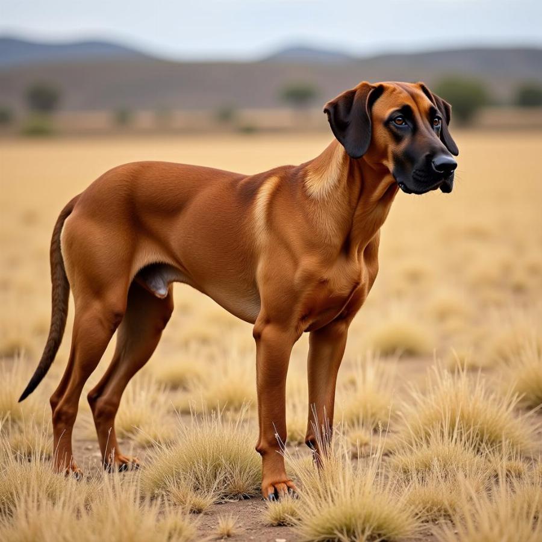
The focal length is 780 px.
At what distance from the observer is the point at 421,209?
85.1 feet

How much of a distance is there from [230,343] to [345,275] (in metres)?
5.23

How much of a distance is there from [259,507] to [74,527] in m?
1.24

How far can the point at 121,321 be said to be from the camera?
5484 millimetres

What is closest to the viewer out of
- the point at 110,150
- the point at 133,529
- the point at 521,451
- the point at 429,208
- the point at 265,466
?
the point at 133,529

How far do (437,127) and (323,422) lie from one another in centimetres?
188

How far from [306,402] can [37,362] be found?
11.5 feet

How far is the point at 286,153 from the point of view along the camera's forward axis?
1715 inches

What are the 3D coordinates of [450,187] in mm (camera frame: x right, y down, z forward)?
(946, -439, 4129)

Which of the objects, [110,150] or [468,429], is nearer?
[468,429]

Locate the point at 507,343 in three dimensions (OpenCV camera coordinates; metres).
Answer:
(2.50, 0.77, 8.30)

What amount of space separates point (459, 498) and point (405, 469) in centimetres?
81

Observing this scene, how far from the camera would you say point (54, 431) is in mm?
5141

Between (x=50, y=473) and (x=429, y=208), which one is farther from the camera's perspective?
(x=429, y=208)

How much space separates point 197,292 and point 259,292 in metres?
9.16

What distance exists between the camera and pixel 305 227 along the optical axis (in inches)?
174

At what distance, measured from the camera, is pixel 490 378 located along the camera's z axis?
7730mm

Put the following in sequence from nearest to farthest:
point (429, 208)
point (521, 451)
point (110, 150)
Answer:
point (521, 451)
point (429, 208)
point (110, 150)

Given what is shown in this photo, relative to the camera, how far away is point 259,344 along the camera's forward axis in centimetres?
447

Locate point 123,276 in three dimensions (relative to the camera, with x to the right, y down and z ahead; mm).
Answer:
(-931, 32, 4965)

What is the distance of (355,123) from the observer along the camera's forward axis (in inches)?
167

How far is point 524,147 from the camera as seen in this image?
50250 mm

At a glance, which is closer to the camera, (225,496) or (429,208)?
(225,496)
